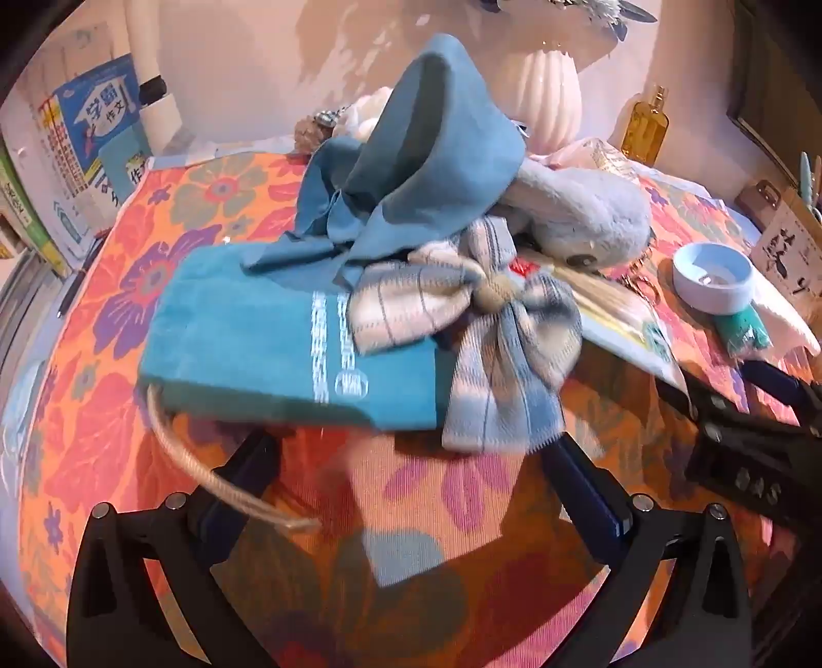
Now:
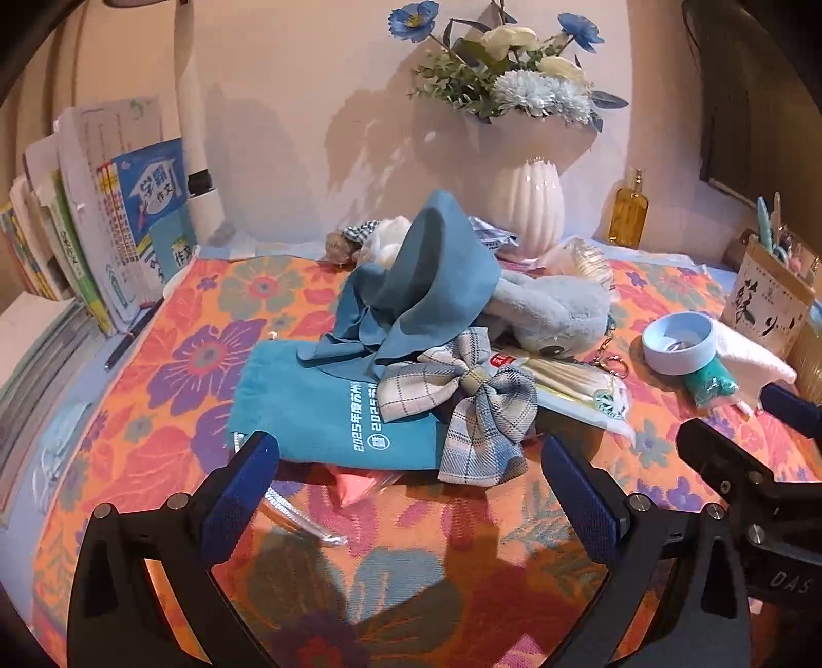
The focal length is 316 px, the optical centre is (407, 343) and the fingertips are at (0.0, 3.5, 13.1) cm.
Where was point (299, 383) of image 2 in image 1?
[240, 302]
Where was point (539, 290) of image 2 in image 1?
[573, 180]
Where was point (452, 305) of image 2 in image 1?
[461, 181]
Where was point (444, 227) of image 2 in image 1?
[450, 75]
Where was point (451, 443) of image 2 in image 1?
[461, 389]
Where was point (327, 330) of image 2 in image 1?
[288, 227]
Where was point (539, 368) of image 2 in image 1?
[570, 281]
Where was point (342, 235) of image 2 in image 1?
[315, 121]
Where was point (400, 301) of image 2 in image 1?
[384, 180]
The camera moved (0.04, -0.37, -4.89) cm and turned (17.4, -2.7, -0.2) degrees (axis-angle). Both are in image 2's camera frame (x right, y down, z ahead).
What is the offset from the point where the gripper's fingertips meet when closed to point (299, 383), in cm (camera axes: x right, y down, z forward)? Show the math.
In image 1: (240, 302)
Lens distortion: too large to triangulate
Depth by eye: about 15.1 cm
Right of the camera: about -5.4 cm
Down from the camera: about 2.0 cm
From the fingertips = (right, down, depth) - fingertips = (-5.4, 2.0, 15.1) - (0.0, 3.5, 13.1) = (-5.4, -1.5, 2.0) cm
If I closed now, would that point be between the fingertips? no
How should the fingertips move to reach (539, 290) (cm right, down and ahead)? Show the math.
In image 1: (573, 180)
Lens distortion: too large to triangulate
Depth by eye: about 16.9 cm
Right of the camera: about 7.5 cm
Down from the camera: about -3.1 cm
From the fingertips = (right, down, depth) - fingertips = (7.5, -3.1, 16.9) - (0.0, 3.5, 13.1) = (7.5, -6.6, 3.8) cm
If I closed now, would that point be between the fingertips? no
